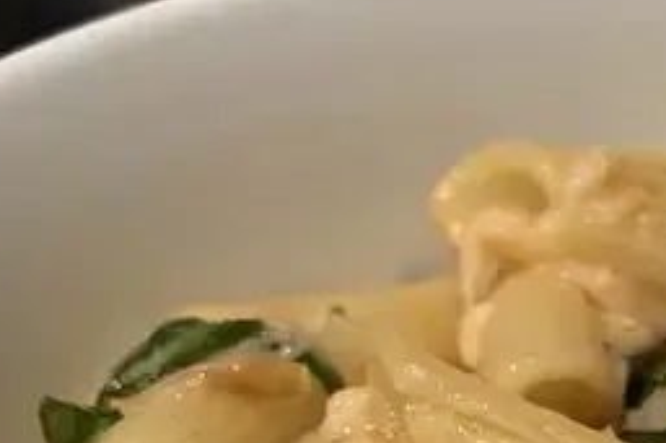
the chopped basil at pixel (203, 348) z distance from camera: 275 millimetres.
